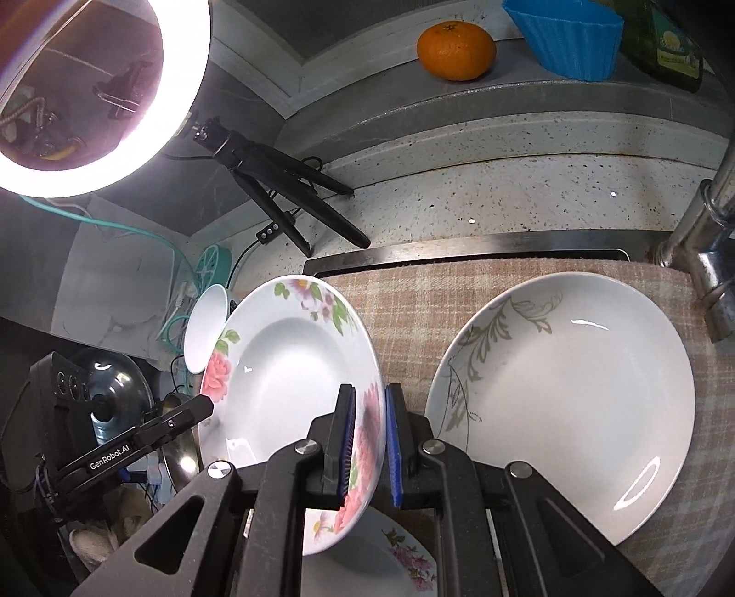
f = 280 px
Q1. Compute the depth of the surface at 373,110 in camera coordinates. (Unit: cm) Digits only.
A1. 24

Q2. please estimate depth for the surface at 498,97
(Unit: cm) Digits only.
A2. 18

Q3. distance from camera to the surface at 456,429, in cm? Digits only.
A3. 17

